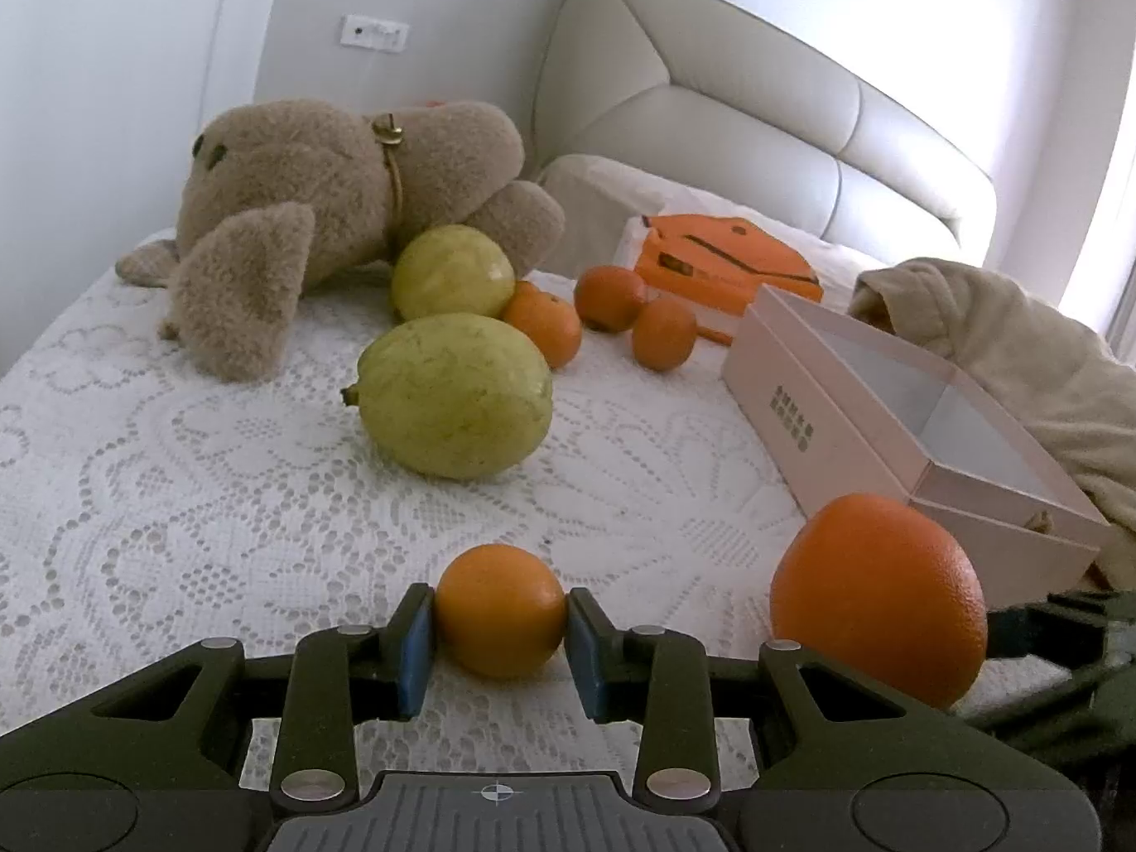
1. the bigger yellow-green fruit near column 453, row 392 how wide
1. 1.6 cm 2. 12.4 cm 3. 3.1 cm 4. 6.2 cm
4
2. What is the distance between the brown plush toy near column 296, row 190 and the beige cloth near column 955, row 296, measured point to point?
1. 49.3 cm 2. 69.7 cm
1
